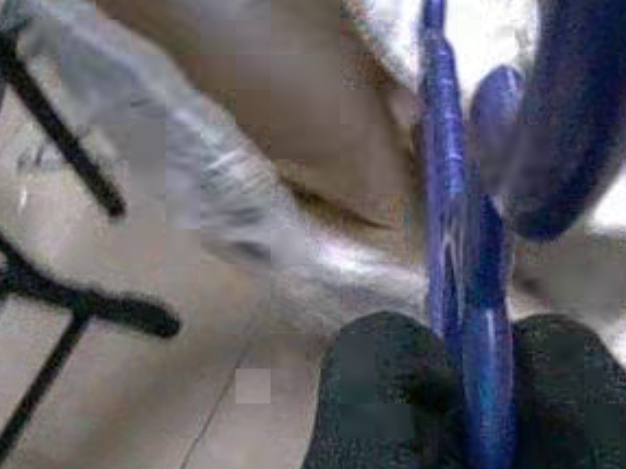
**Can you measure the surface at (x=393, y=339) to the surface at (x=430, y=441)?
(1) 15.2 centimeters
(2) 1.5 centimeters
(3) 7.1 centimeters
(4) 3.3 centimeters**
(2)

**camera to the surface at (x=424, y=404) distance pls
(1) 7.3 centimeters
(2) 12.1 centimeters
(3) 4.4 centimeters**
(1)

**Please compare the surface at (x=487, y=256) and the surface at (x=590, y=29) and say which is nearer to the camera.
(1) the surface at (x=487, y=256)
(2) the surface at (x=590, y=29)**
(2)

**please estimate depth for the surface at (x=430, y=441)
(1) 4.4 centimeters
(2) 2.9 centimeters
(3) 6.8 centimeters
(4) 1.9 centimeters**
(3)

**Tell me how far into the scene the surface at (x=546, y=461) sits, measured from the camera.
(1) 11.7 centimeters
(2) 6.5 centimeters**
(2)

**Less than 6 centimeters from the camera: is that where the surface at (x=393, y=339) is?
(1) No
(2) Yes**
(1)

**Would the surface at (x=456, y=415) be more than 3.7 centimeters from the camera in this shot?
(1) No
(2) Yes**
(2)

